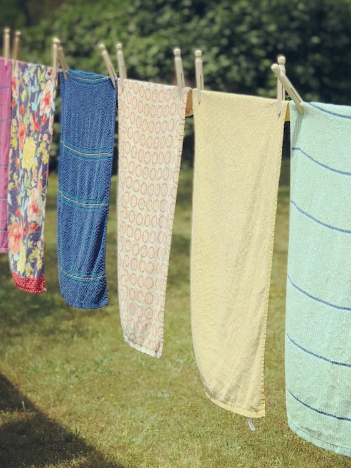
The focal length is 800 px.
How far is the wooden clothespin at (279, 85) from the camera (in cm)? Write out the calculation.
Endpoints: (280, 54), (280, 114)
Real size ≈ 17.3 cm
Apparent size = 114 − 54 = 60 px
Depth = focal length × real size / apparent size = 800 × 17.3 / 60 = 230.7 cm
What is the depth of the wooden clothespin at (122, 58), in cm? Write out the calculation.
Endpoints: (118, 41), (123, 79)
Real size ≈ 13.5 cm
Apparent size = √((123 − 118)² + (79 − 41)²) = 38 px
Depth = focal length × real size / apparent size = 800 × 13.5 / 38 = 284.2 cm
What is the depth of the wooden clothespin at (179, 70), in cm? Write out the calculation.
Endpoints: (175, 47), (181, 91)
Real size ≈ 14.4 cm
Apparent size = √((181 − 175)² + (91 − 47)²) = 44 px
Depth = focal length × real size / apparent size = 800 × 14.4 / 44 = 261.8 cm
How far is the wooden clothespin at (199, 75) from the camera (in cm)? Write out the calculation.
Endpoints: (196, 49), (199, 102)
Real size ≈ 16.7 cm
Apparent size = √((199 − 196)² + (102 − 49)²) = 53 px
Depth = focal length × real size / apparent size = 800 × 16.7 / 53 = 252.1 cm
